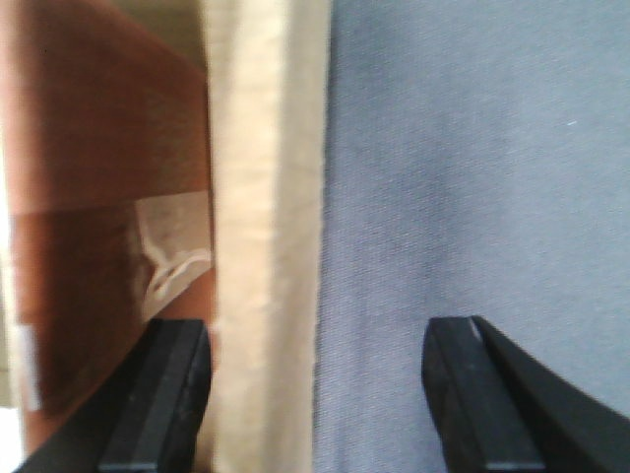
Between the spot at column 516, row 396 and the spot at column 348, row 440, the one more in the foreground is the spot at column 516, row 396.
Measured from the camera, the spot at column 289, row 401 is 156 millimeters away.
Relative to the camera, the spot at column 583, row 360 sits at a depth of 253 millimeters.
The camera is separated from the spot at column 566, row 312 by 253 millimeters.
